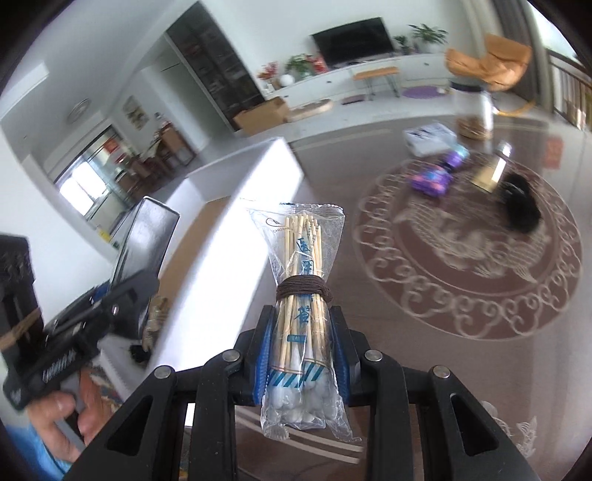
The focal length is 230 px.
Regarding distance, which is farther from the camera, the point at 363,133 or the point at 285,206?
the point at 363,133

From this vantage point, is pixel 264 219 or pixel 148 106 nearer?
pixel 264 219

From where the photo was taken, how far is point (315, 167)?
1.513ft

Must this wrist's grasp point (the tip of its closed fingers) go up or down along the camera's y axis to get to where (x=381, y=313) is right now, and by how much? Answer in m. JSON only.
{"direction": "down", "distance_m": 0.027}

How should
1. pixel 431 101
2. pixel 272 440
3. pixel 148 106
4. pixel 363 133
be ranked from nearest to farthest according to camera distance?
1. pixel 272 440
2. pixel 363 133
3. pixel 431 101
4. pixel 148 106

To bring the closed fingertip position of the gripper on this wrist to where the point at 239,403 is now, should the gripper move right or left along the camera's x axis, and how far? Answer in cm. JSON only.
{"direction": "left", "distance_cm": 2.2}

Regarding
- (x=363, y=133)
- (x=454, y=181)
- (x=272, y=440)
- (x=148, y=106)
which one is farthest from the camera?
(x=148, y=106)

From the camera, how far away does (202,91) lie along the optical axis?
305.8 cm

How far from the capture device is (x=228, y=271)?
27.7cm

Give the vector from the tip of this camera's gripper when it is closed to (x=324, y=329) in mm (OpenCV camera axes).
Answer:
(10, -3, -31)

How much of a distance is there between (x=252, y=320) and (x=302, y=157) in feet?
1.313

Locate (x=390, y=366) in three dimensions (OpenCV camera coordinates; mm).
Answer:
(32, 40, 69)

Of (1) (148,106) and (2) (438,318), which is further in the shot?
(1) (148,106)

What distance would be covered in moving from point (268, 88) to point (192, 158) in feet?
6.604

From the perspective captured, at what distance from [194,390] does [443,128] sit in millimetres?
491

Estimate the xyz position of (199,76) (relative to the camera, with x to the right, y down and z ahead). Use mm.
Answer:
(-1553, -2732, 2462)

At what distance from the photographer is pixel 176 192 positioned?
0.525m

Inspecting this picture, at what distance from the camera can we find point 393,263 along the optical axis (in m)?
0.252

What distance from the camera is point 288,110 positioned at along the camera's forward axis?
2.578m

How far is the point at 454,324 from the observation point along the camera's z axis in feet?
0.586

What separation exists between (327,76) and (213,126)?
2.468 meters

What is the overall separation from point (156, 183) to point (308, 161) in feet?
14.766

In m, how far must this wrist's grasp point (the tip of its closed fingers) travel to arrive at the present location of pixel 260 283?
0.205

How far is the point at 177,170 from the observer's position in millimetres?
3656

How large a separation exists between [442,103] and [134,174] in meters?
5.208

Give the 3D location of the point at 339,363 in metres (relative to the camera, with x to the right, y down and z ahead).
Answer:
(0.015, 0.041, 0.078)

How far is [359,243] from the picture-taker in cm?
29.2
